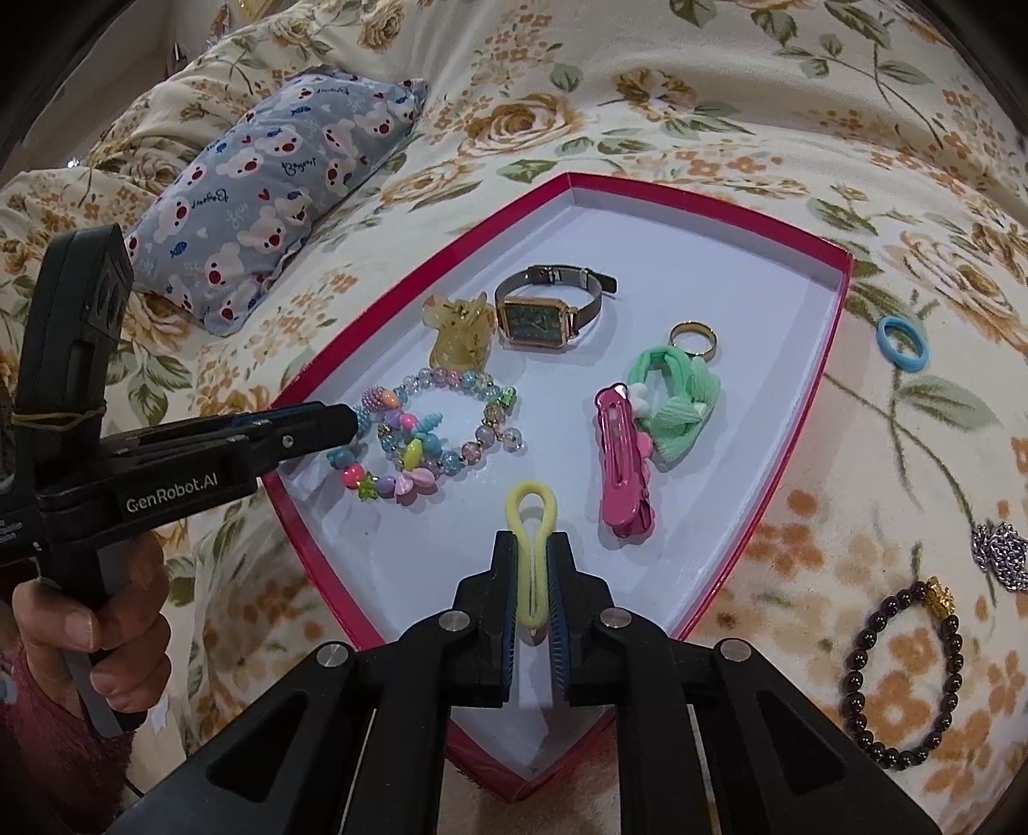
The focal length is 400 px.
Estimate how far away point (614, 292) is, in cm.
18.9
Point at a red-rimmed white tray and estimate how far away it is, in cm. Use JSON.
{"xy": [765, 282], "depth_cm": 17.2}
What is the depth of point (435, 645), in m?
0.07
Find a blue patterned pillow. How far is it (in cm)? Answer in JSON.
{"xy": [212, 245], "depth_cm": 35.1}
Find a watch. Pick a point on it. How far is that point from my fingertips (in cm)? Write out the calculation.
Where the fingertips would meet: pixel (524, 550), depth ≈ 12.9 cm
Watch: pixel (530, 320), depth ≈ 17.7 cm
Forward = object depth - fingertip depth = 17.7 - 12.9 = 4.8 cm
Right of the fingertips ≈ 0.3 cm
Down from the fingertips ≈ -9.2 cm
Total distance = √(forward² + right² + down²) = √(4.8² + 0.3² + (-9.2)²) = 10.4 cm
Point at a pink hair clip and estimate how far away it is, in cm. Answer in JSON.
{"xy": [626, 509], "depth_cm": 12.0}
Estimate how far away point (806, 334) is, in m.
0.15
